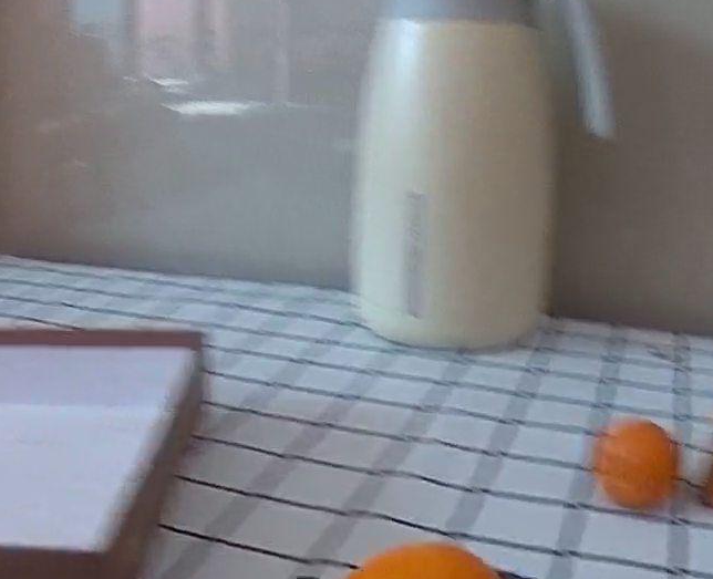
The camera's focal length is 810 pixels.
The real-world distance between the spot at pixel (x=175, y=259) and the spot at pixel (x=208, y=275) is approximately 1.5 inches.
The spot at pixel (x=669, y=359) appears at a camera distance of 21.7 inches.
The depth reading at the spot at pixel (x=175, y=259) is 30.6 inches.
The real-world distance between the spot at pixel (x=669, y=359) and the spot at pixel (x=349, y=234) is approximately 11.4 inches.
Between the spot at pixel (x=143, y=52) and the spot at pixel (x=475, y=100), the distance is 14.7 inches.
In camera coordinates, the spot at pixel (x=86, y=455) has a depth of 15.9 inches.
